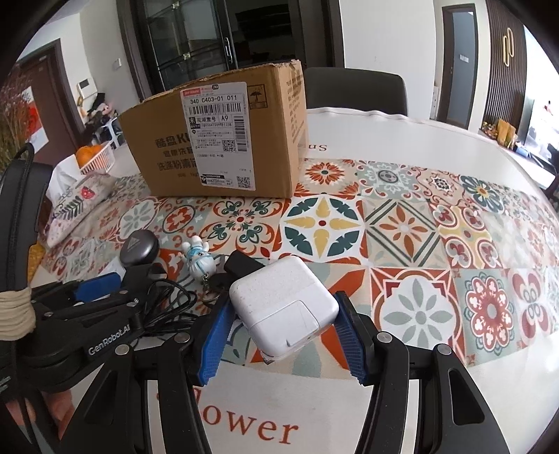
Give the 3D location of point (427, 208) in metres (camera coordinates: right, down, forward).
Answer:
(0.181, -0.040, 0.222)

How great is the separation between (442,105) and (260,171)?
3.812 metres

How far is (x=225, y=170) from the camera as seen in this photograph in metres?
0.236

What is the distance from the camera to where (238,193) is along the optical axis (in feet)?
0.854

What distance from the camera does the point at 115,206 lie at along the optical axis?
325 mm

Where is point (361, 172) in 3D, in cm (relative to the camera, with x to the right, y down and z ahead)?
(11.2, -9.7, 28.2)

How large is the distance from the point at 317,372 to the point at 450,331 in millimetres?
120

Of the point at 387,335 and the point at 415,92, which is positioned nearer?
the point at 387,335

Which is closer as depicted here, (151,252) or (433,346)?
(433,346)

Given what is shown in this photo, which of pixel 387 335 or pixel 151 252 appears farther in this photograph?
pixel 151 252

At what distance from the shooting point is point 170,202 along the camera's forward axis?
0.293 meters

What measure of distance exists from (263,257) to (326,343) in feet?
0.322

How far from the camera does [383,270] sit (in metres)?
0.180

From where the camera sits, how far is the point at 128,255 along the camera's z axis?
7.71 inches

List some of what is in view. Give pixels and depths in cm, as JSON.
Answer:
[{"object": "patterned tablecloth", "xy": [436, 244], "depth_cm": 18.8}, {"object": "white charger block", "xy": [283, 304], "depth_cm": 9.7}, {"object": "dark chair", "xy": [355, 91], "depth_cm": 57.4}]

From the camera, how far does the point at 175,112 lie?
0.182m

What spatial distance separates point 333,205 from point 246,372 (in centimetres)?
19.4

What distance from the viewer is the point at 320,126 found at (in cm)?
41.5
